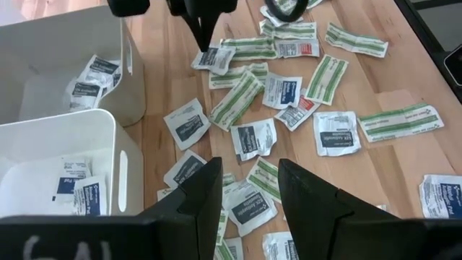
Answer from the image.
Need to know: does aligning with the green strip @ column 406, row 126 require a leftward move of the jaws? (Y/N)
N

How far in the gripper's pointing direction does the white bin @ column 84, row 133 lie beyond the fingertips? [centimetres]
14.4

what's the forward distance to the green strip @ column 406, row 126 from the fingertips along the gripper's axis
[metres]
0.169

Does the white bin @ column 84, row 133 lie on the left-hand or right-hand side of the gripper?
left

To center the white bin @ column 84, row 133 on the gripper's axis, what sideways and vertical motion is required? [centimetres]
left by 17.5 / down by 3.4

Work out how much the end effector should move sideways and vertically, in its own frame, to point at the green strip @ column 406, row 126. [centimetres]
right by 20.0 / down by 3.3

